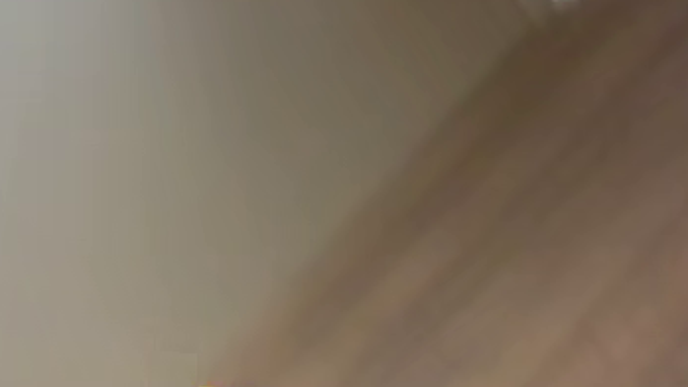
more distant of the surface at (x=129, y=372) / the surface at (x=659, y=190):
the surface at (x=129, y=372)
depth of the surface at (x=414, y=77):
698 millimeters
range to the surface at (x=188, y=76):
604 millimeters
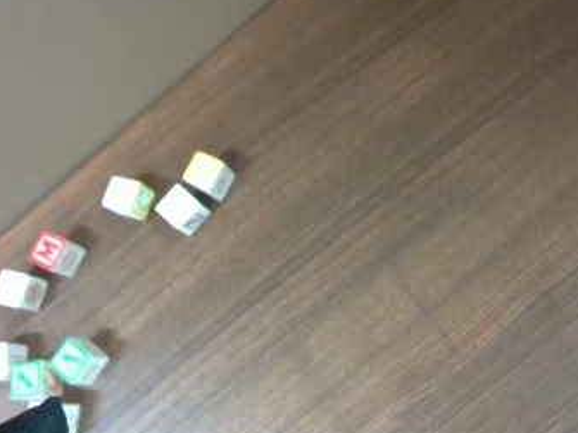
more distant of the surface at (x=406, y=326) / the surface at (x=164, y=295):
the surface at (x=164, y=295)
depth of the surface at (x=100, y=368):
507 millimeters
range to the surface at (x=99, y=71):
522 millimeters
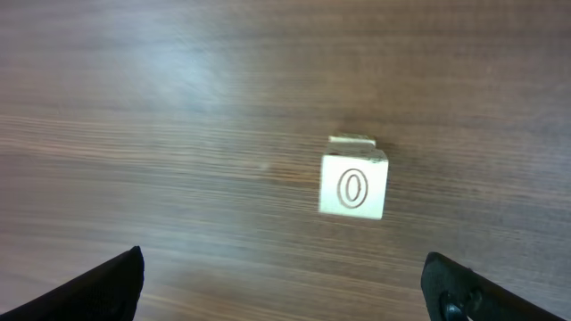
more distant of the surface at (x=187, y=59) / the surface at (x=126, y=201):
the surface at (x=126, y=201)
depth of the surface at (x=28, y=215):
303 millimeters
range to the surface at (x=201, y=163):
252 millimeters
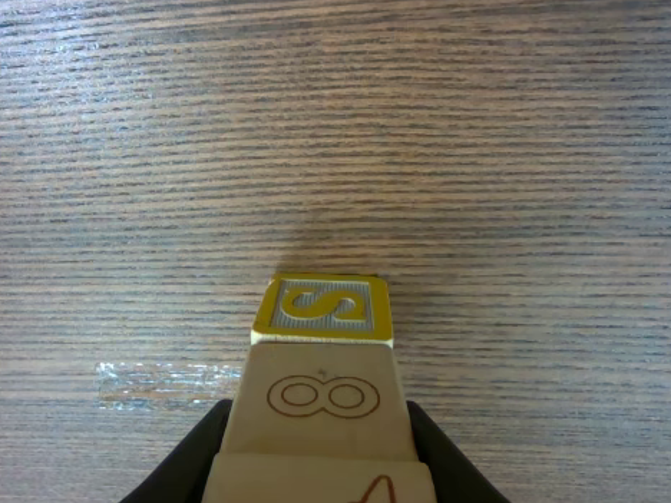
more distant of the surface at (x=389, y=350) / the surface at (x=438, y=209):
the surface at (x=438, y=209)
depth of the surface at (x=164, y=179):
115 millimeters
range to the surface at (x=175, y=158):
113 millimeters
